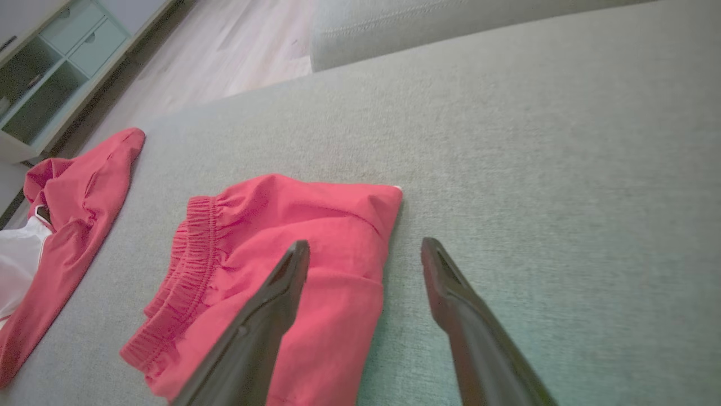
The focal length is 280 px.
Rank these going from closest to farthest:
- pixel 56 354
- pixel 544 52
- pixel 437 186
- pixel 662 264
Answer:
pixel 662 264
pixel 437 186
pixel 544 52
pixel 56 354

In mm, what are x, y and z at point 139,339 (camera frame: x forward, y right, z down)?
(158, -130, 67)

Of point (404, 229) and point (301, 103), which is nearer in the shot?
point (404, 229)

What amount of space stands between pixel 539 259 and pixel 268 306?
0.141 meters

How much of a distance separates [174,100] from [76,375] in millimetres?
1565

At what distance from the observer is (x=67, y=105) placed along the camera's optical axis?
1.506m

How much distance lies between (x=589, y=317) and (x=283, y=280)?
0.144 metres

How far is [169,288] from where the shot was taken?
0.174 m

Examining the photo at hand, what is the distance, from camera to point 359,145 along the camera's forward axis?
0.234m

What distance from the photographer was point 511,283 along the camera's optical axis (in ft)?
0.485

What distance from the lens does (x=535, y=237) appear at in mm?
154

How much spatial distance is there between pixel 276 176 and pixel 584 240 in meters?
0.181

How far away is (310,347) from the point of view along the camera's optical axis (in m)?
0.127

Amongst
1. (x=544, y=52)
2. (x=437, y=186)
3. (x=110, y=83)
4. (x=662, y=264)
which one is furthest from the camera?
(x=110, y=83)

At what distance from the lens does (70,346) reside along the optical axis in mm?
257

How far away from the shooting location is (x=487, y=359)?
6.3 centimetres

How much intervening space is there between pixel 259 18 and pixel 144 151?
1.579 metres

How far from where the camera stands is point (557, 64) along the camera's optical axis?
0.697ft

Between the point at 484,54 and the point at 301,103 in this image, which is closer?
the point at 484,54

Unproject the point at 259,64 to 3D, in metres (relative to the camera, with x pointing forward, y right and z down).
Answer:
(1.249, -0.460, -0.731)

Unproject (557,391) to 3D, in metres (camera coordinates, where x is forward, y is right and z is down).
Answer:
(0.121, 0.088, 0.074)

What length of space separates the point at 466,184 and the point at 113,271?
0.346 metres

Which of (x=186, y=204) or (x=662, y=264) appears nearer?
(x=662, y=264)
